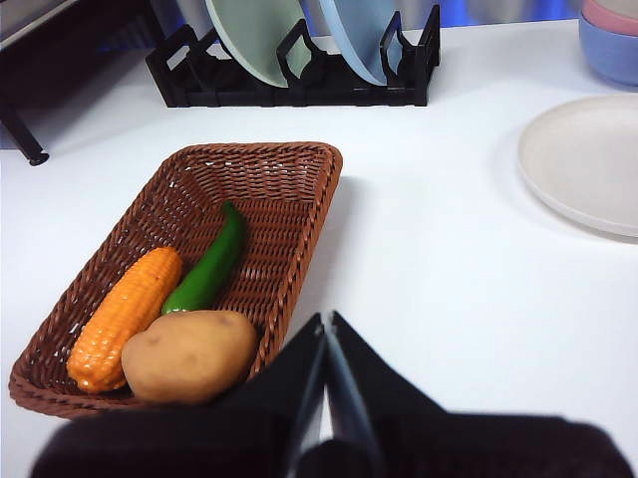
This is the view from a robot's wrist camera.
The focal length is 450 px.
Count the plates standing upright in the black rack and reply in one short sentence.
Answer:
There are two plates standing in the black rack.
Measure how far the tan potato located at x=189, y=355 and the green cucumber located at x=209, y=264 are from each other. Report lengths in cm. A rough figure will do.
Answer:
About 10 cm.
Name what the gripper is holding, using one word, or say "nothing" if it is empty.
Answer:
Nothing
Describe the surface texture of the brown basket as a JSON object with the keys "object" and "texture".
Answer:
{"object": "brown basket", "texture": "woven"}
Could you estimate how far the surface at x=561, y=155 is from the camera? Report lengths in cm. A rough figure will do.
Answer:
About 45 cm.
